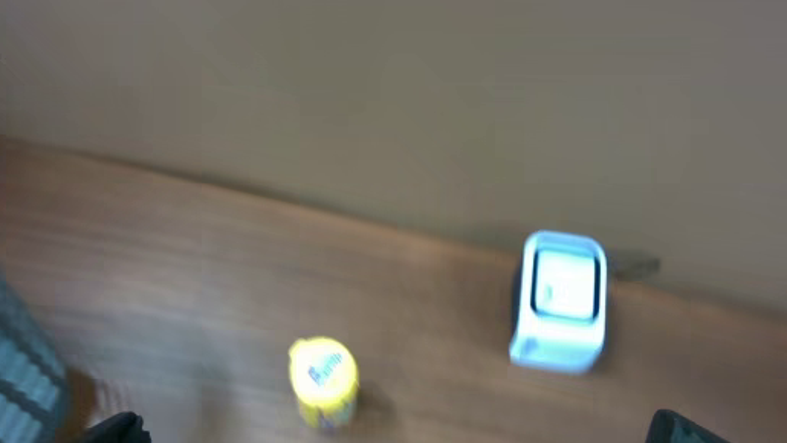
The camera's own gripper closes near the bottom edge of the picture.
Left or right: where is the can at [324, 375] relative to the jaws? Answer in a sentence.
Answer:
To bring the tool in line with the can at [324, 375], nudge it left.
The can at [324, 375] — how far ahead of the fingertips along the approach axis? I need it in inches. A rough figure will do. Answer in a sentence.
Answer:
Ignoring sideways offset, the can at [324, 375] is ahead of the fingertips along the tool axis by 10 in.
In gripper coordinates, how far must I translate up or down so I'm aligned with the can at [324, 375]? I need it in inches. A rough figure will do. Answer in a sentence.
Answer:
The up/down move of the end effector in its own frame that lines it up with the can at [324, 375] is 8 in down.
